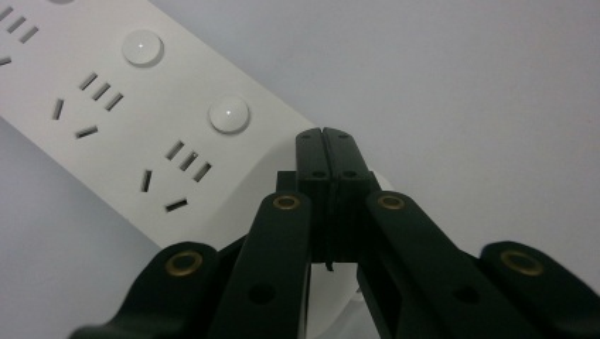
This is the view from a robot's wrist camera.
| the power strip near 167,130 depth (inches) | 4 |
